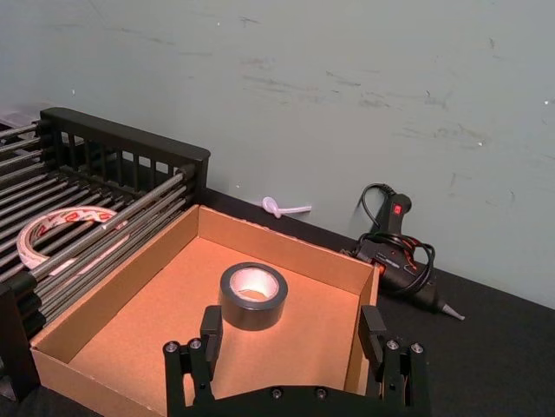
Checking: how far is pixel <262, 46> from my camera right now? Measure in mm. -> 383
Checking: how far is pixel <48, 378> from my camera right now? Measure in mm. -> 213
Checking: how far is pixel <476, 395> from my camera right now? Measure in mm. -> 270
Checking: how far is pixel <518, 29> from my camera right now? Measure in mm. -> 297
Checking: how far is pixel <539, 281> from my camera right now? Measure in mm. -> 385
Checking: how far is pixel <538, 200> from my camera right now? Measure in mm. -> 350
